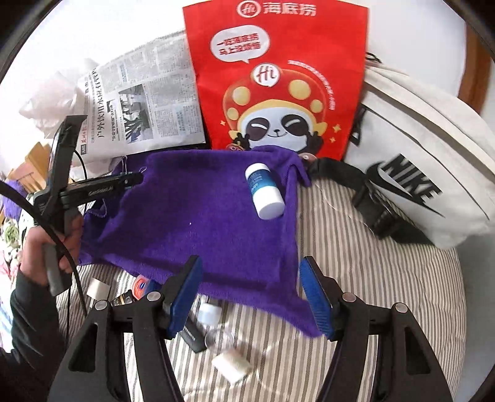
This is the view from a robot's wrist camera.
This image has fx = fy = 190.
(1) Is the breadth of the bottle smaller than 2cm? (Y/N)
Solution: N.
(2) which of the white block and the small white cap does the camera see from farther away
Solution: The small white cap.
